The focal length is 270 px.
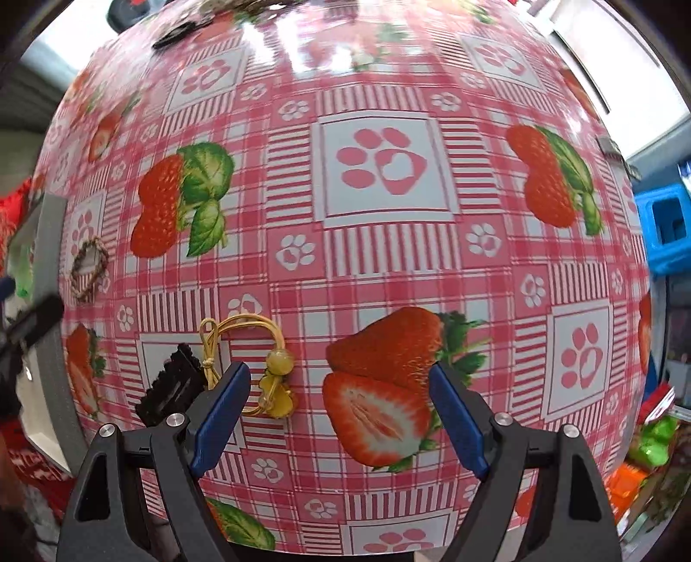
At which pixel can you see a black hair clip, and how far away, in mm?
(172, 389), 131 mm

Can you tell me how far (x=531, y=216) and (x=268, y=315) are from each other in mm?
159

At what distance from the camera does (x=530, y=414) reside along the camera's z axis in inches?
4.54

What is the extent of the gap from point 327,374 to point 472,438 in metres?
0.077

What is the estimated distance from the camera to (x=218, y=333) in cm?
12.9

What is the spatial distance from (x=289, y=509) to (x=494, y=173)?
23.8cm

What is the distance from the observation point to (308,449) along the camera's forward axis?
0.412ft

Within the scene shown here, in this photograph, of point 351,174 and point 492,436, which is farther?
point 351,174

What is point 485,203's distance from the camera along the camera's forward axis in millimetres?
123

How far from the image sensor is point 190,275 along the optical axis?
13.6 centimetres

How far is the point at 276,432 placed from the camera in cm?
12.8

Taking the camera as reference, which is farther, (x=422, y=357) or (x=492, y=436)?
(x=422, y=357)

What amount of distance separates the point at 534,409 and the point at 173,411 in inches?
8.64

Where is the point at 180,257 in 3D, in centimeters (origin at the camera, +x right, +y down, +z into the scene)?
(-9.4, -2.2, 13.7)

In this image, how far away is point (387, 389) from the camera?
0.123 meters

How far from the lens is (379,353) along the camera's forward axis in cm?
12.5

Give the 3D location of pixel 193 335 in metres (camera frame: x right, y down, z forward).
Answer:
(-0.083, 0.023, 0.134)

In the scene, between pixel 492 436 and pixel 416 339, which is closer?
pixel 492 436
